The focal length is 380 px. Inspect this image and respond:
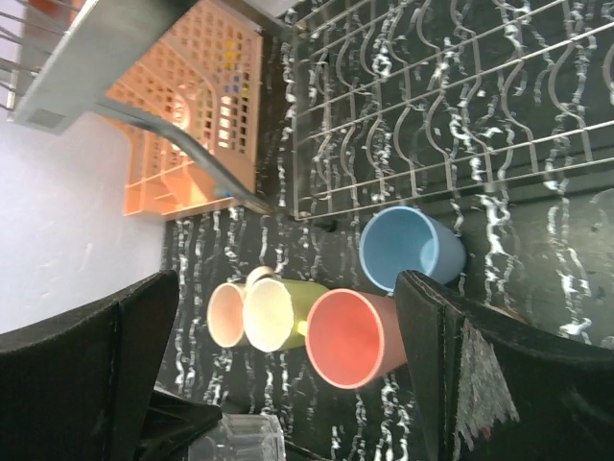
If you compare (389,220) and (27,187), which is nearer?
(389,220)

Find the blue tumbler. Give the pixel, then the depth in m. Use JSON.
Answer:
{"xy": [413, 250], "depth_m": 0.403}

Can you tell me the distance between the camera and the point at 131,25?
0.550 ft

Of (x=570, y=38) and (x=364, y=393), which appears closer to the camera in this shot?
(x=570, y=38)

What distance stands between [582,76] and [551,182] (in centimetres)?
10.3

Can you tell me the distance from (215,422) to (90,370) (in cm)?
30.1

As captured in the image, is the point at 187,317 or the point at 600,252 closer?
the point at 600,252

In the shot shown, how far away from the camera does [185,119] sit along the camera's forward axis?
71.6cm

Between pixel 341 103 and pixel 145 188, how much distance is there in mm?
438

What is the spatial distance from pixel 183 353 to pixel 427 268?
53.8cm

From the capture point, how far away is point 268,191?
63.3 cm

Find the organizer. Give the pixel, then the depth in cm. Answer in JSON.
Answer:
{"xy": [193, 107], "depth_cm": 67.5}

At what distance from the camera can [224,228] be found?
0.70 meters

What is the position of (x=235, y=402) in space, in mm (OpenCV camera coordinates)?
(-119, 279, 621)

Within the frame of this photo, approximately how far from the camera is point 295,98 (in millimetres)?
616

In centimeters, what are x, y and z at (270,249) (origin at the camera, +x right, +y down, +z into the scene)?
(-6.1, 2.4, 61.1)

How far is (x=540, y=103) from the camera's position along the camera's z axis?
371 millimetres

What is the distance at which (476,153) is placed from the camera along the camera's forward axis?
409 mm

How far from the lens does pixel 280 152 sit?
624 mm
